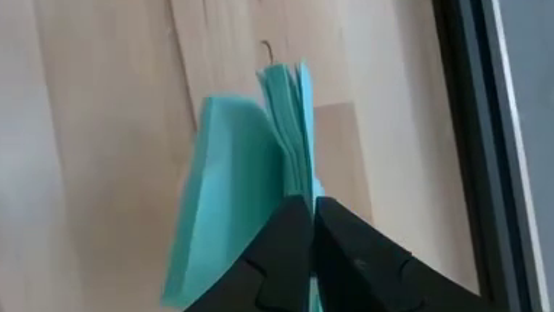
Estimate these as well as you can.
far object the spot at pixel (36, 73) vs the spot at pixel (231, 272)	the spot at pixel (36, 73)
further back: the spot at pixel (258, 253) or the spot at pixel (83, 54)	the spot at pixel (83, 54)
the spot at pixel (485, 227) compared to the spot at pixel (430, 299), nearer	the spot at pixel (430, 299)
distance camera to the spot at pixel (505, 202)	223 mm
3D dist the spot at pixel (485, 227) to the spot at pixel (231, 272)	194 mm
the spot at pixel (258, 253) / the spot at pixel (505, 202) distance	184 mm
line length the spot at pixel (430, 299) to the spot at pixel (83, 54)	168 mm
